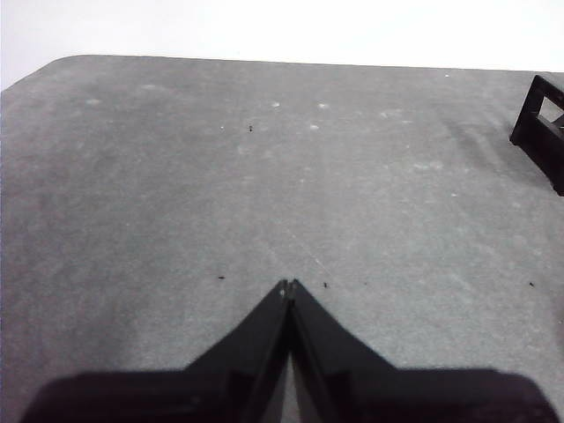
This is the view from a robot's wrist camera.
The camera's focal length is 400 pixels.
Looking from the camera, how much further away is the rack at column 541, row 123 than the spot at pixel column 378, row 204? 0.066 m
Camera-wise, the spot at pixel column 134, row 211 or the spot at pixel column 136, row 300, which is closer? The spot at pixel column 136, row 300
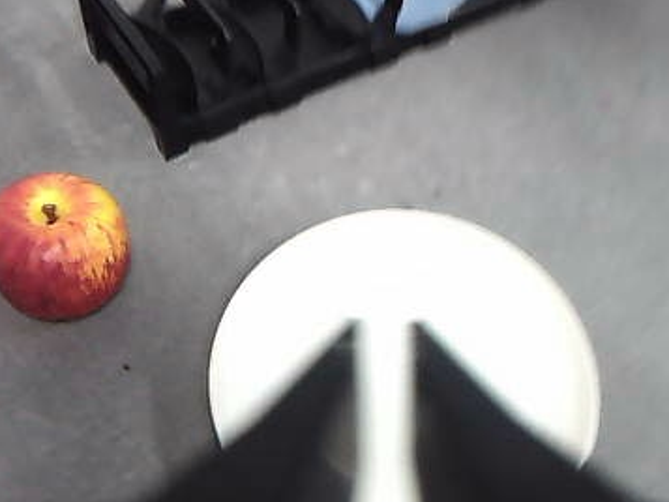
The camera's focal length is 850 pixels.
Looking from the camera, how much further away is the spot at pixel column 30, row 27 than the spot at pixel column 508, row 317? 0.134 m
Camera-wise, the spot at pixel column 62, row 272 or the spot at pixel column 79, row 38, which is closer? The spot at pixel column 62, row 272
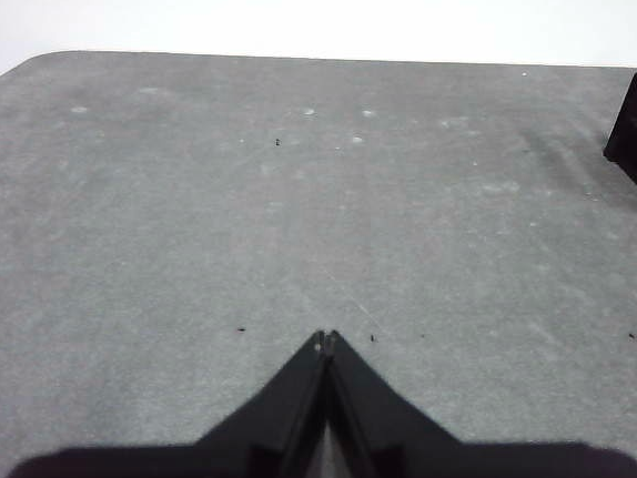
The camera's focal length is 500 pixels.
Looking from the camera, how much further away is the spot at pixel column 119, row 114 than the spot at pixel column 586, row 347? 0.251 m
Camera-wise, the spot at pixel column 592, row 304 or the spot at pixel column 388, row 90, which is closer? The spot at pixel column 592, row 304
